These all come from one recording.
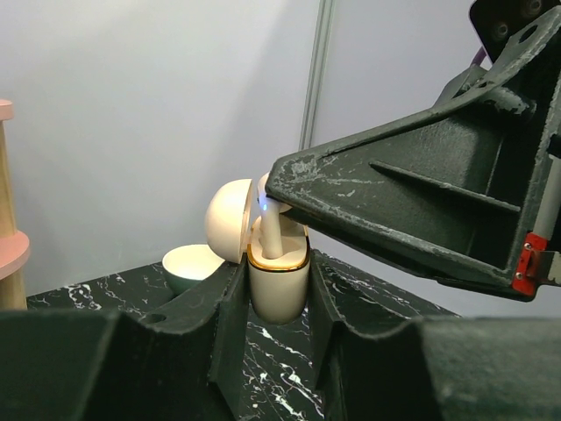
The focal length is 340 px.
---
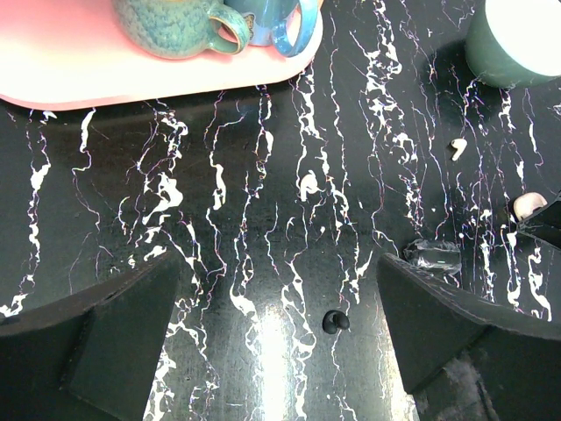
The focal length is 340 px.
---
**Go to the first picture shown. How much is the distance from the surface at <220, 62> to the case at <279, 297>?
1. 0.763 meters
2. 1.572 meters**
1

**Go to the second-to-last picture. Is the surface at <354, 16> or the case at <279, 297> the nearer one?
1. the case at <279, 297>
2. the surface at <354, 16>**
1

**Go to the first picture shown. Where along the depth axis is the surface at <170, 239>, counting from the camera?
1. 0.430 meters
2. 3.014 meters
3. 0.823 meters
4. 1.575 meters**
3

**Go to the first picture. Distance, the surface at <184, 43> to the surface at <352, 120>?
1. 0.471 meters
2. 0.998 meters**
1

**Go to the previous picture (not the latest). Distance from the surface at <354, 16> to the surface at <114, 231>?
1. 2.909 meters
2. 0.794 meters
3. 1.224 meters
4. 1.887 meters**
2

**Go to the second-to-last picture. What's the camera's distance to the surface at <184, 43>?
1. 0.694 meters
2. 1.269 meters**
1

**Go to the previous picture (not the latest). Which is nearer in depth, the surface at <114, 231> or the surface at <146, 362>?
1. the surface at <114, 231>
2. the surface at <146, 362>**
2

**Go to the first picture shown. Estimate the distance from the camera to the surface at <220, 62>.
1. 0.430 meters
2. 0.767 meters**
2

